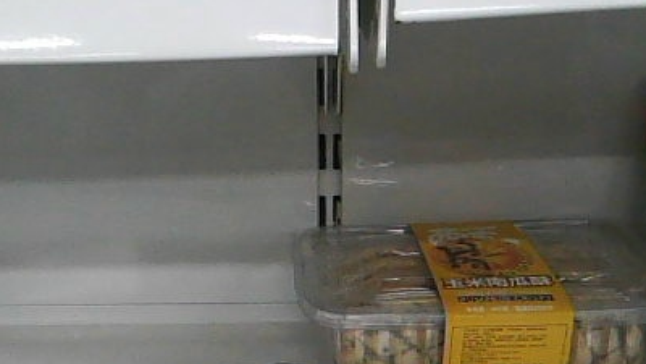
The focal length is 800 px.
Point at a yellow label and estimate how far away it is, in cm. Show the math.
Position in the image: (504, 300)
Edges: (446, 326), (572, 310)
Apparent size = √((572 − 446)² + (326 − 310)²) = 127 px
Physical size ≈ 7.2 cm
Depth = focal length × physical size / apparent size = 800 × 7.2 / 127 = 45.4 cm
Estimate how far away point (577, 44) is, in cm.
56.8
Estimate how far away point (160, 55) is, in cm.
24.9
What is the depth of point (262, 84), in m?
0.590
